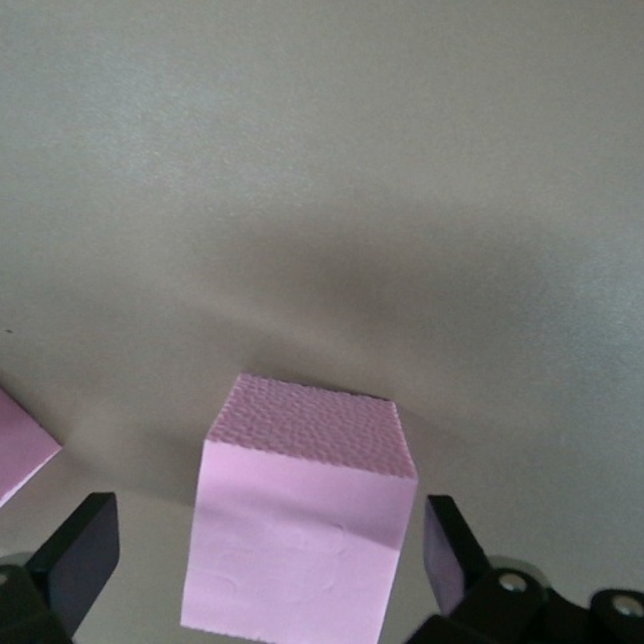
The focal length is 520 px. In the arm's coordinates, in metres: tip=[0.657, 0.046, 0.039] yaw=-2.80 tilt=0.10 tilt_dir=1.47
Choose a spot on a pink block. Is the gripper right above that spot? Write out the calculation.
Pink block: pixel (306, 482)
Going straight down, the gripper lands at: (270, 524)
Gap right in the picture ≈ 0.012 m
Gap up in the picture ≈ 0.022 m
Picture right, in the arm's axes = (cos(yaw), sin(yaw)) = (cos(-2.80), sin(-2.80)) = (-0.942, -0.335)
Picture up, in the arm's axes = (-sin(yaw), cos(yaw)) = (0.335, -0.942)
Move = gap right × picture right + gap up × picture up = 0.012 × (-0.942, -0.335) + 0.022 × (0.335, -0.942) = (-0.004, -0.025) m
Goal = tip + move = (0.657, 0.046) + (-0.004, -0.025) = (0.653, 0.021) m
Length of the move = √((-0.004)² + (-0.025)²) = 0.025 m
Lined up (within 0.02 m)? 0.025 ≥ 0.02, so no
